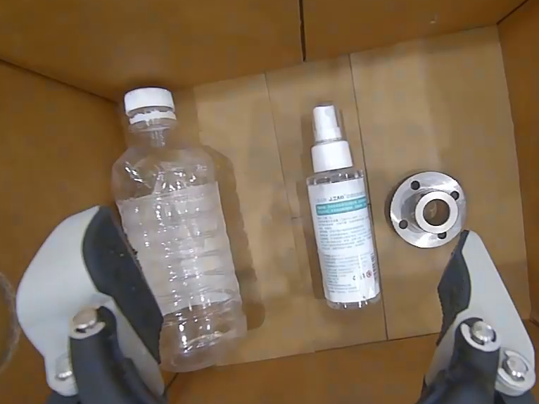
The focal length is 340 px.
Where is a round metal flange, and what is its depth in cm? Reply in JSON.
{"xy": [426, 210], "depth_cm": 24.6}
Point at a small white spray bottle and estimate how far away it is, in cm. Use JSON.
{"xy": [340, 224], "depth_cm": 22.2}
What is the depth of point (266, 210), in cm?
25.8
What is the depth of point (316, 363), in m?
0.256
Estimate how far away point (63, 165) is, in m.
0.184
